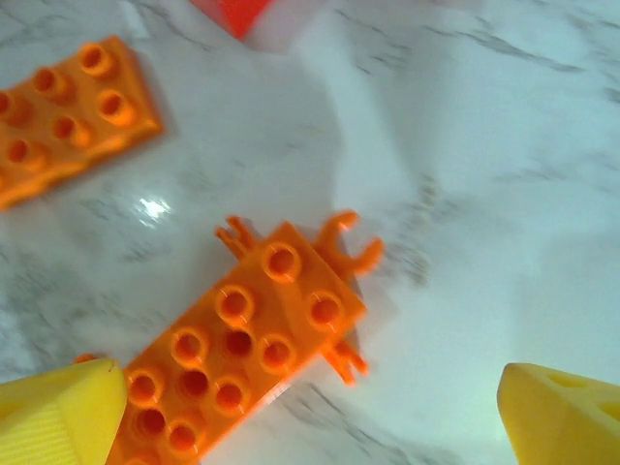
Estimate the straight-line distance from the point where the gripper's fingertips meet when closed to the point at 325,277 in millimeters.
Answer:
26

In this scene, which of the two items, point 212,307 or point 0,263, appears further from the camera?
point 0,263

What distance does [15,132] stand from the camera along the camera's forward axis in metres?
0.115

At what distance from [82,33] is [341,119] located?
0.093 metres

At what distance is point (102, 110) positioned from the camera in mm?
110

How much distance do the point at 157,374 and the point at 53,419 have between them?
0.108ft

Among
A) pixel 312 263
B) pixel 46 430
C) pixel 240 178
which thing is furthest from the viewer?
pixel 240 178

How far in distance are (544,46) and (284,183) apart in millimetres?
88

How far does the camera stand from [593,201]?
0.109m

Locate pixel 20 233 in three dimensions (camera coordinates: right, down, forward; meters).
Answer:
(-0.097, -0.001, 0.127)

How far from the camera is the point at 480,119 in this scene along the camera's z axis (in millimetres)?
113

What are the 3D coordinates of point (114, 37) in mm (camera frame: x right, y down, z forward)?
(-60, -61, 116)

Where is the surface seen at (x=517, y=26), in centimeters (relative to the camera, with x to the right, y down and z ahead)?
(6.3, -6.3, 11.3)

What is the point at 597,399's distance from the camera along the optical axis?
7.1cm

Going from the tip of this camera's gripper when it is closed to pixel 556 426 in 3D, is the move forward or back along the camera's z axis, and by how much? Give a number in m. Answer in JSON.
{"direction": "back", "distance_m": 0.020}

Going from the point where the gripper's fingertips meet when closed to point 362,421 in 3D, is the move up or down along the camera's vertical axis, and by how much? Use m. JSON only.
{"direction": "down", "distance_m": 0.019}

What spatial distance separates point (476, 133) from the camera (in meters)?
0.113

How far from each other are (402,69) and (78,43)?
108 mm

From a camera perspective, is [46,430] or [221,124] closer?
[46,430]

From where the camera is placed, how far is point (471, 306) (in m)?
0.111

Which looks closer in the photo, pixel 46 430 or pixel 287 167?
pixel 46 430

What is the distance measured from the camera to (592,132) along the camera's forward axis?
0.110 metres

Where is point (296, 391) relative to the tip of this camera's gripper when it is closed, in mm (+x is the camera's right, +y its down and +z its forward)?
(-5, 11, 22)

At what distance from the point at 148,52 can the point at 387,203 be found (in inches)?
3.65

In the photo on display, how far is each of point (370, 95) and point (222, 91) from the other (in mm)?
47

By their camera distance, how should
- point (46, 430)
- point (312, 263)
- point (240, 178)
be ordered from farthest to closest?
point (240, 178) > point (312, 263) > point (46, 430)

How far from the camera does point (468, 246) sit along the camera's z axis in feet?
0.367
